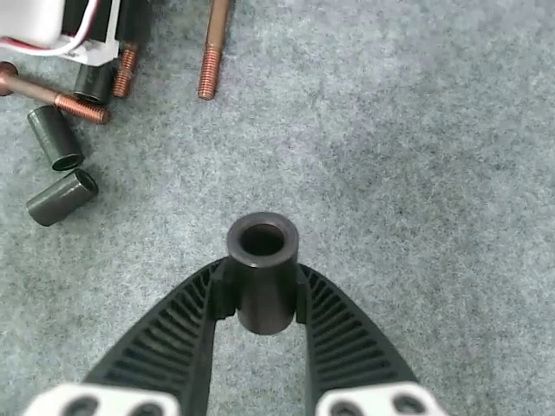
> Measure the width of the dark cylindrical metal sleeve @ <74, 190> from the image.
roughly 1.7 centimetres
> Estimate the camera's range to the copper-coloured bolt @ <12, 82>.
roughly 23.0 centimetres
